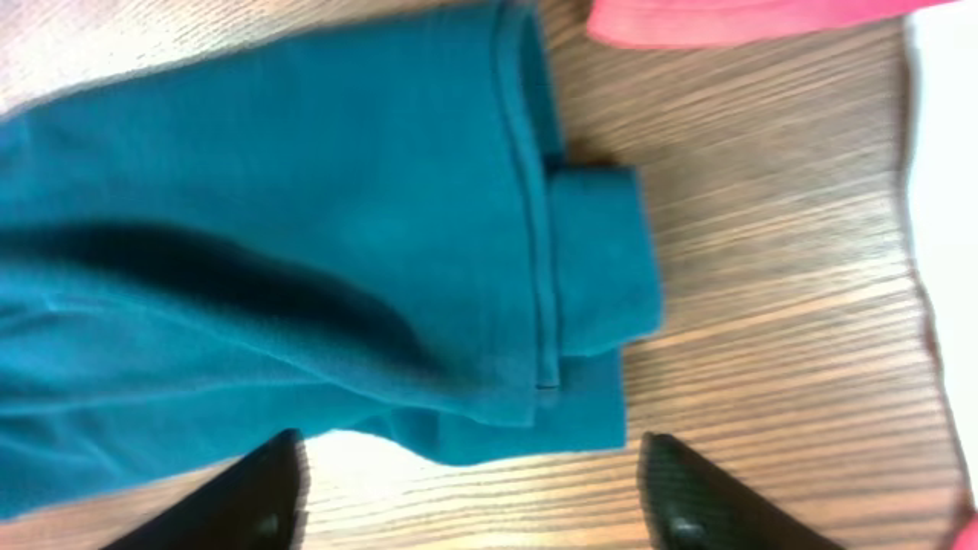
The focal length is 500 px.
Q1. Which direction of camera yaw, right or left, would bring the blue fabric @ (317, 254) closer to the middle of the image?
A1. Left.

Q2. To push the blue fabric @ (317, 254) off the farther of the photo's left and right edges, which side of it do I poke, right or left?
A2. Left.

